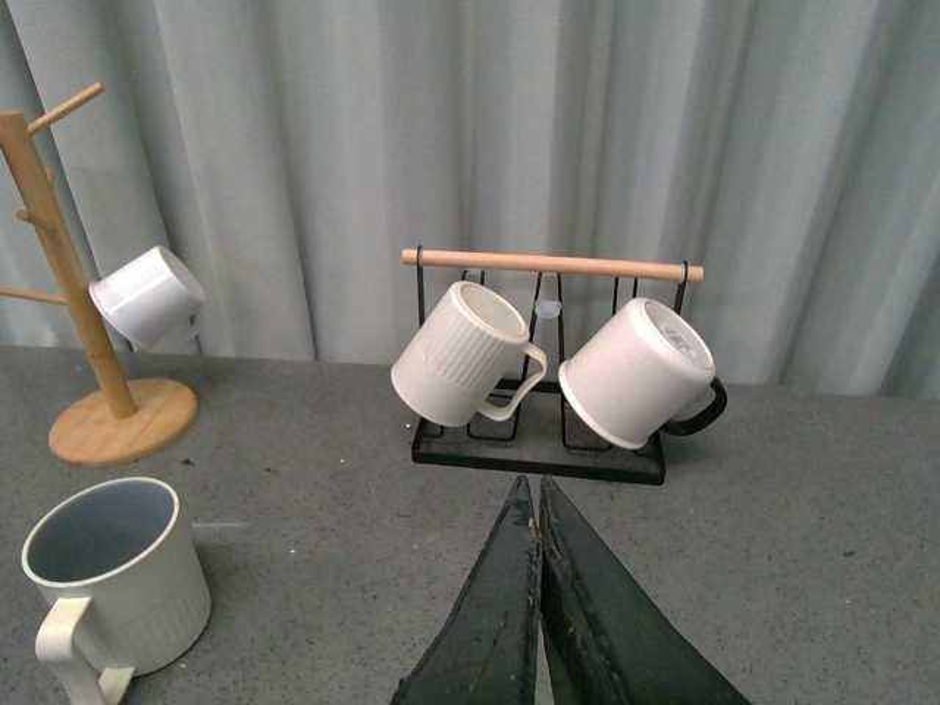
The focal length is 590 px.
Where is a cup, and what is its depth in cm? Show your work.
Pixel: (109, 557)
Edge pixels: (82, 492), (139, 675)
Size in the image = √((139 - 82)² + (675 - 492)²) = 192 px
Actual size ≈ 11.6 cm
Depth = focal length · actual size / size in the image = 590 · 11.6 / 192 = 35.6 cm
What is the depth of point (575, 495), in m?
0.50
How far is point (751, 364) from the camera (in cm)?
64.7
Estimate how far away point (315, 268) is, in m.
0.64
